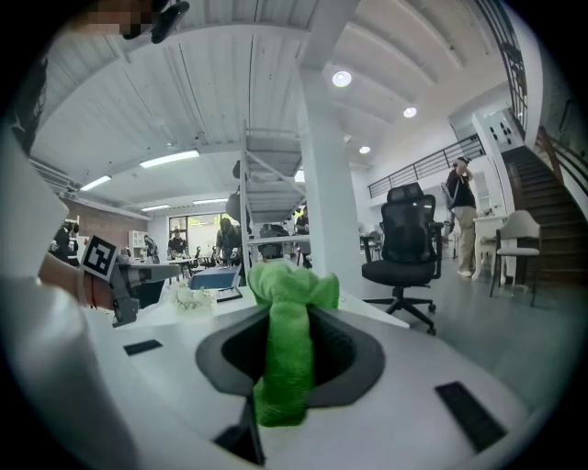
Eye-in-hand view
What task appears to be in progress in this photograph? A gripper appears to be handling a soft green fabric item above a white surface.
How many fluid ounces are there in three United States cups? Three United States cups contain 24 United States fluid ounces.
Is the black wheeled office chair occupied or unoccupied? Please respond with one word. Unoccupied
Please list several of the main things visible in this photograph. Green fabric item, gripper, office chair, white chair, staircase, pillar, people
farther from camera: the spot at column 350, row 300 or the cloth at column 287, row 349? The spot at column 350, row 300 lies farther out.
